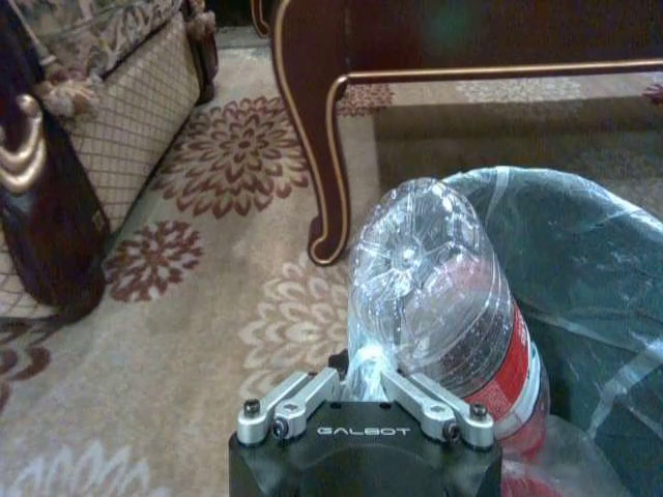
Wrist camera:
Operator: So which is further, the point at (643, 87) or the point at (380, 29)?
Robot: the point at (643, 87)
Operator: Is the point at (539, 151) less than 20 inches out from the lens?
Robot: nope
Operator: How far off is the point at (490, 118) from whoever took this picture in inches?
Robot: 43.5 inches
